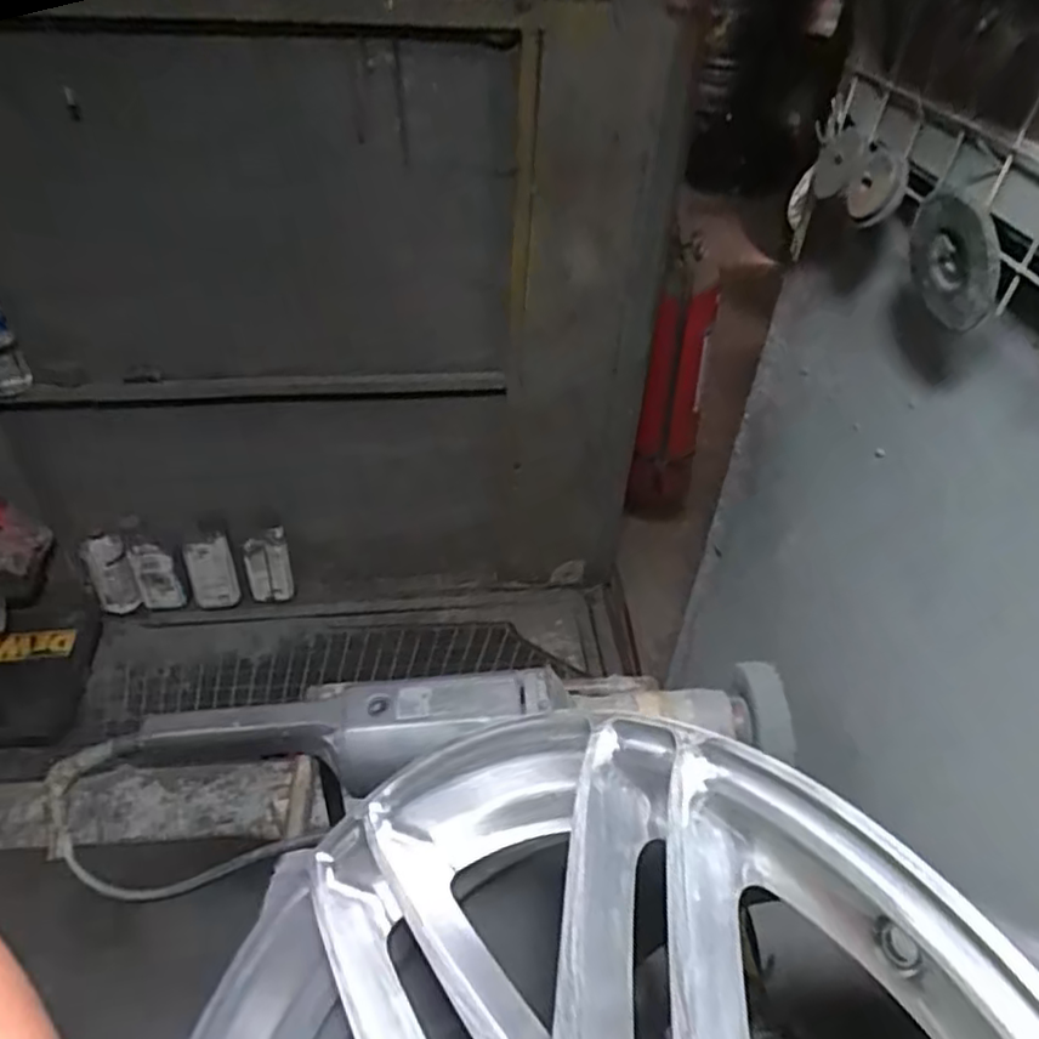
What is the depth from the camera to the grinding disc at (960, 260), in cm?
50.6
